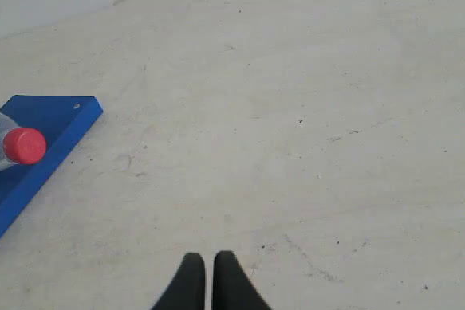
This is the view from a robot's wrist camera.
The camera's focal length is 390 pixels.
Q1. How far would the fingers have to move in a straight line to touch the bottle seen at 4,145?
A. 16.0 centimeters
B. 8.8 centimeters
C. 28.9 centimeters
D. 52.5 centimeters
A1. C

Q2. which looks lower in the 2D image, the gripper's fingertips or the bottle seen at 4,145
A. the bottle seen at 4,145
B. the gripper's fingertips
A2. B

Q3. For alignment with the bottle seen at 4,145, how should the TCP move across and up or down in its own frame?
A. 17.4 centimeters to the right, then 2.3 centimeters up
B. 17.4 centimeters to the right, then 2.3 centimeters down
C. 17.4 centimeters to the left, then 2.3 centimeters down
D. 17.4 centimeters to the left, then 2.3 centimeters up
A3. C

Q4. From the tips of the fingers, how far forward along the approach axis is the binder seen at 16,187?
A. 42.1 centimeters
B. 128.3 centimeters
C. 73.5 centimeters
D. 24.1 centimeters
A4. D

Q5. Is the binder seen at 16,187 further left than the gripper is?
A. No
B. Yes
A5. B

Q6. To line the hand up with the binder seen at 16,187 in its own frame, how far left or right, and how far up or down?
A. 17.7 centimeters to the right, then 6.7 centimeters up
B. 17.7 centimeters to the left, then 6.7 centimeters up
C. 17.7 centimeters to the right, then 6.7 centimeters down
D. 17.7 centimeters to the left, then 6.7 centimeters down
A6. D

